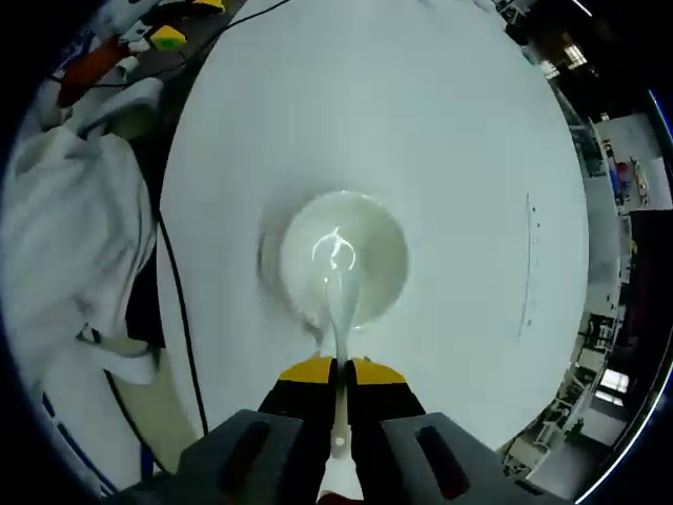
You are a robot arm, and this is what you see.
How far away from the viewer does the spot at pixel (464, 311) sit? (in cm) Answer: 27.0 centimetres.
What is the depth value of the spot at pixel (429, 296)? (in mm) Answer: 255 millimetres.
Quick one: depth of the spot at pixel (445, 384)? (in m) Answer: 0.270 metres.
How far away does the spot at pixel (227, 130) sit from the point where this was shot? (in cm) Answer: 19.5 centimetres.
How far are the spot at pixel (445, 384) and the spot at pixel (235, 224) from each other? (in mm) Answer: 356 millimetres.
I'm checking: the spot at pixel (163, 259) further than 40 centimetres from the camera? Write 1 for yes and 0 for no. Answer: 0
